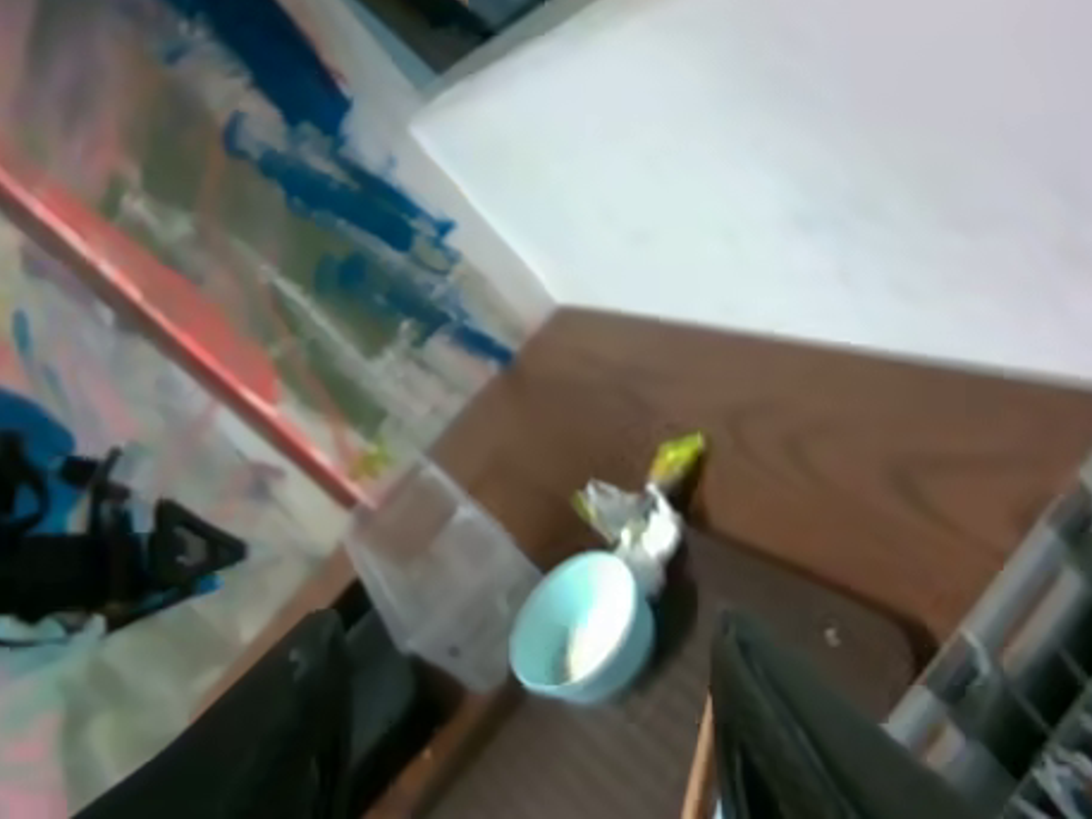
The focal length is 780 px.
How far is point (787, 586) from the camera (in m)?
0.558
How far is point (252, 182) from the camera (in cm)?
104.8
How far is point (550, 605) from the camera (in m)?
0.650
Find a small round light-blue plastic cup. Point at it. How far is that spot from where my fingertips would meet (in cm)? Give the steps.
Where the fingertips would meet: pixel (535, 669), depth: about 9.5 cm
Small round light-blue plastic cup: pixel (589, 590), depth: about 64.3 cm
Ahead = object depth - fingertip depth = 64.3 - 9.5 = 54.8 cm
Right of the fingertips: about 4.3 cm
Down from the fingertips: about 13.6 cm
Total distance = sqrt(ahead^2 + right^2 + down^2) = sqrt(54.8^2 + 4.3^2 + 13.6^2) = 56.6 cm
